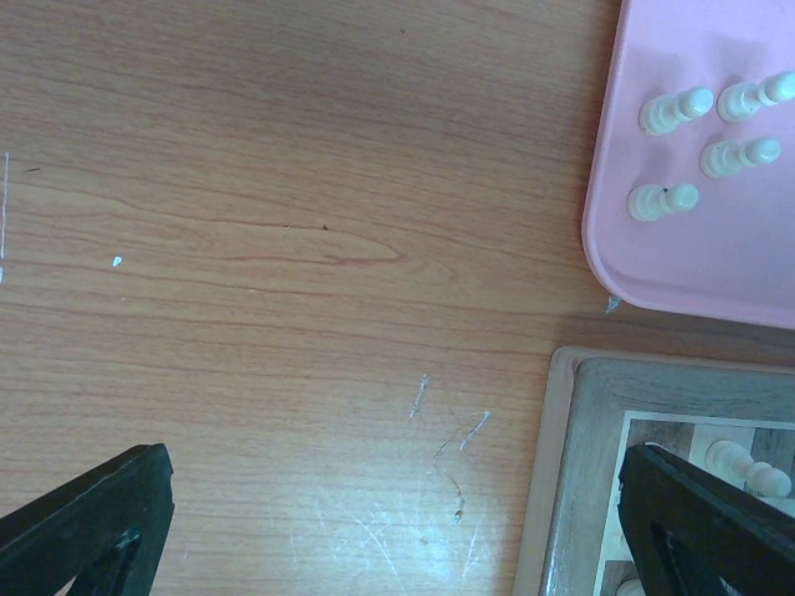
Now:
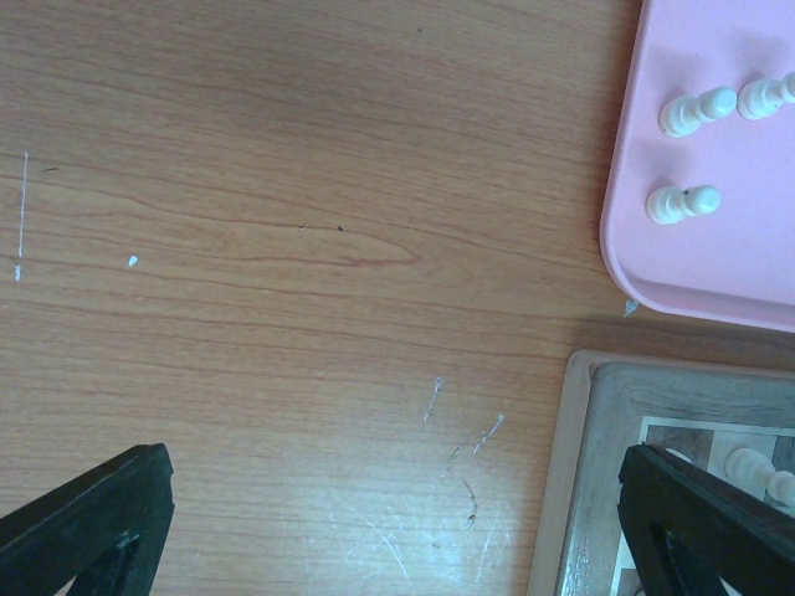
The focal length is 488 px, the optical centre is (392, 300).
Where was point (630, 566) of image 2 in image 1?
[614, 558]
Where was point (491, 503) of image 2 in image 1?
[477, 498]
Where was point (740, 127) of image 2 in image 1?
[718, 126]
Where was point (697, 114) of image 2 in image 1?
[675, 113]
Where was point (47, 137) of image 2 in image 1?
[29, 137]
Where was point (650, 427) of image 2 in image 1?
[632, 421]
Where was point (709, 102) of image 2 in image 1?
[687, 101]
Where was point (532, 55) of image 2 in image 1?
[514, 55]
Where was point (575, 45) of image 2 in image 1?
[556, 45]
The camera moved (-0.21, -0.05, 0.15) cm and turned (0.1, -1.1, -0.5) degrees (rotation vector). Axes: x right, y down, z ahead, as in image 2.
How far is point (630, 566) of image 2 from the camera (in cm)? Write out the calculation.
In image 1: (614, 558)
Lens distortion: small
Corrected for the turn = (614, 558) rotated by (-0.1, 1.1, 0.5) degrees = (623, 563)
Shift in x = 623 − 630 = -7 px, too small to triangulate
Depth ≈ 19.7 cm
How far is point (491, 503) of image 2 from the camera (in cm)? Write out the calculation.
In image 1: (477, 498)
Lens distortion: small
Corrected for the turn = (477, 498) rotated by (-0.1, 1.1, 0.5) degrees = (485, 500)
Shift in x = 485 − 491 = -6 px, too small to triangulate
Depth ≈ 21.3 cm
